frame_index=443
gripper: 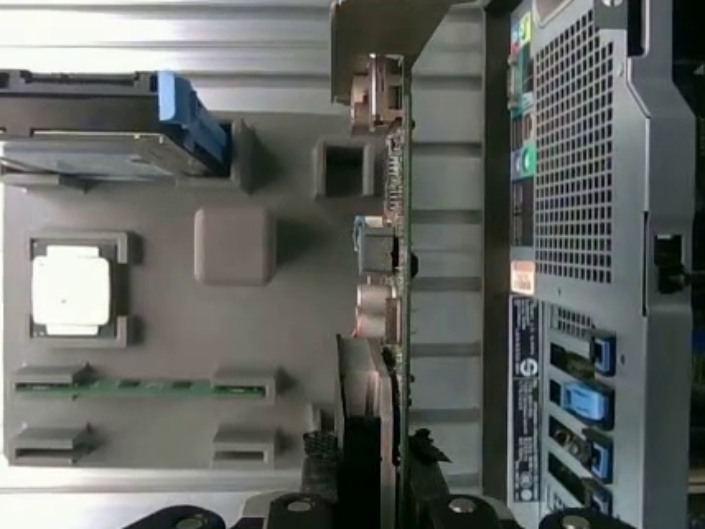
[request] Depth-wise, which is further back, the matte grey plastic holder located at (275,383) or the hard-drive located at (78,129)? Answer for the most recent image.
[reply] matte grey plastic holder
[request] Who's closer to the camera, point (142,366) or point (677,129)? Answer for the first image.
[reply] point (677,129)
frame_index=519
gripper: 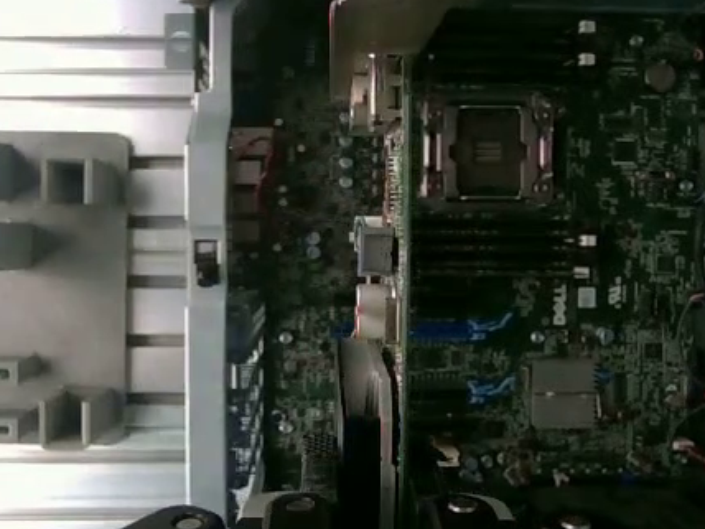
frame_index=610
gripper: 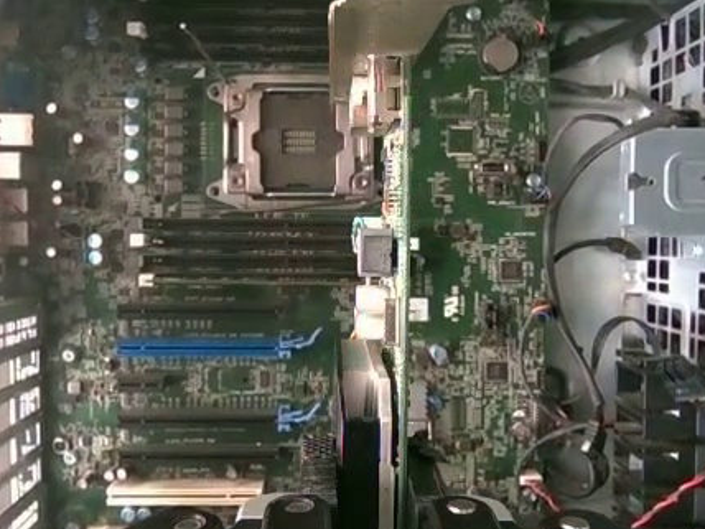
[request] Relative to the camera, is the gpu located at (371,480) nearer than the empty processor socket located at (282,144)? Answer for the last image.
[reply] yes
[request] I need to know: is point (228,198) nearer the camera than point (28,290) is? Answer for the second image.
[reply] yes
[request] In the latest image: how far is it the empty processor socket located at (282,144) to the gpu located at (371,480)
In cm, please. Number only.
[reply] 26.4
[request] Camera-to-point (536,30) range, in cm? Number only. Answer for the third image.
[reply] 36.8
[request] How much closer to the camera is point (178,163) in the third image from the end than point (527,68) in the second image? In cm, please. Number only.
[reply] 13.0
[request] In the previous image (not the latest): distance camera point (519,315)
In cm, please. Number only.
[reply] 42.8
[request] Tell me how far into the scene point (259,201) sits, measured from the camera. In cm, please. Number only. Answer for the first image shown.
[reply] 37.5
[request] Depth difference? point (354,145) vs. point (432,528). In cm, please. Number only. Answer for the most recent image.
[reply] 26.1
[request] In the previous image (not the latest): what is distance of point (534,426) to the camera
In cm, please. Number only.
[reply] 42.7
